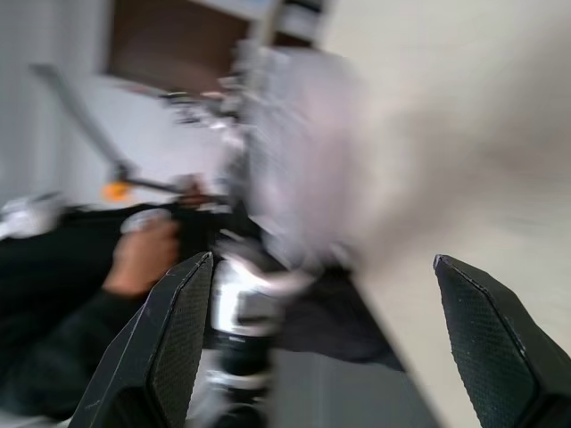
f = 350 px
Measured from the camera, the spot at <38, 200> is 83.7 cm away.
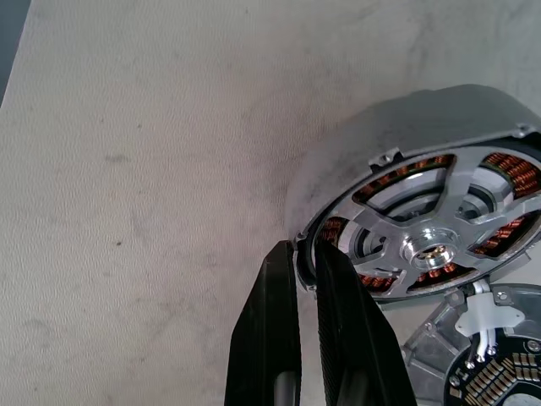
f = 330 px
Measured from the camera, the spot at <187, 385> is 17.2 cm away.
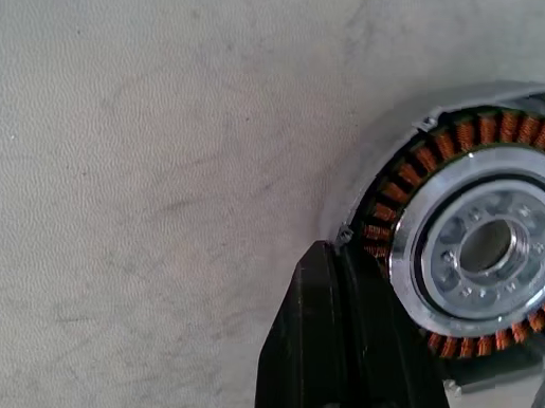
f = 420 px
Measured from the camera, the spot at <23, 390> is 12.4 cm away.
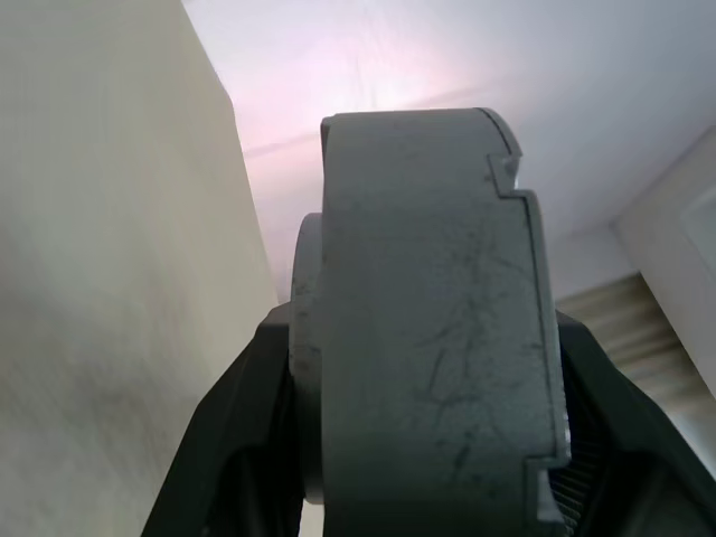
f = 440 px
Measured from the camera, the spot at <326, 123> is 8.3 cm away.
